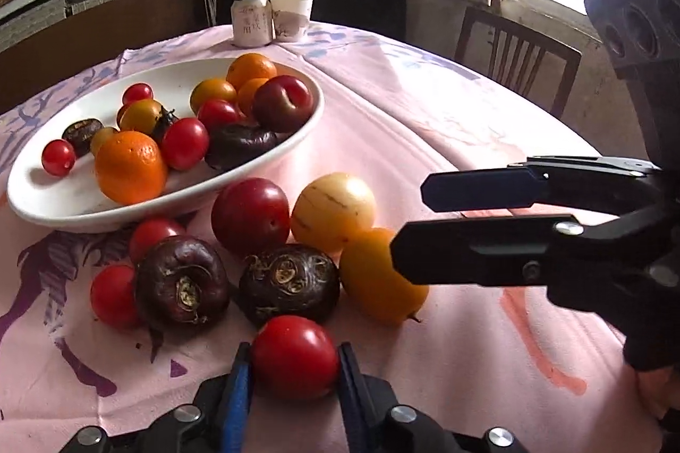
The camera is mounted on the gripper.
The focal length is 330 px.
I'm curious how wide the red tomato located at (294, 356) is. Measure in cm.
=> 3
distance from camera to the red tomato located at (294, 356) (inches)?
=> 4
